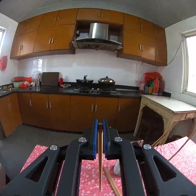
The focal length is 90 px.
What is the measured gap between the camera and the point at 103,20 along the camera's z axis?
128.2 cm

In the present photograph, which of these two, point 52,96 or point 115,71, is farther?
point 115,71

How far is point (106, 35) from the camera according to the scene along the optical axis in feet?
4.697

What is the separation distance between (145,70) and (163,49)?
682 mm

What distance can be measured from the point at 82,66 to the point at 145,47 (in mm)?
1340

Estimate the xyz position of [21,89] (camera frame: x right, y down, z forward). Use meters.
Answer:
(-1.552, -0.173, 1.386)

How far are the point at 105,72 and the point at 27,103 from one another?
169.0cm

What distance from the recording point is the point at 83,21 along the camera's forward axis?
1292mm

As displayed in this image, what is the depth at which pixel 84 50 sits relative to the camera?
69.16 inches

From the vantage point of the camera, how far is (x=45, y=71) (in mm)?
1788

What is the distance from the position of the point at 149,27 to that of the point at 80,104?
6.995 ft

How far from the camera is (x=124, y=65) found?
6.166 ft

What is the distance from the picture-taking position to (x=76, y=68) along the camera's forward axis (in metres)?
1.830

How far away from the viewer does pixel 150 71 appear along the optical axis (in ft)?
6.395

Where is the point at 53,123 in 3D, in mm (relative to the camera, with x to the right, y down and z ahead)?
(-790, 450, 1483)

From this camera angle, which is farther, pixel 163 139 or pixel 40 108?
pixel 40 108

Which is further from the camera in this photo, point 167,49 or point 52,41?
point 167,49
